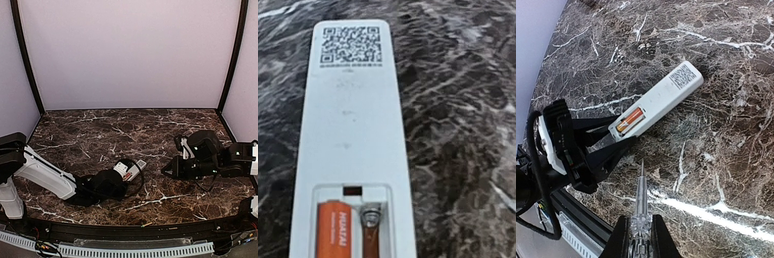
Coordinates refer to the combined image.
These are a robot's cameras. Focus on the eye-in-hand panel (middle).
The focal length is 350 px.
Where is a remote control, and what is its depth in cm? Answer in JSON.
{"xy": [352, 136], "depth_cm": 11.4}
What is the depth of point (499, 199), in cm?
13.4
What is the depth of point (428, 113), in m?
0.16
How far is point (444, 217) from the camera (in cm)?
13.3
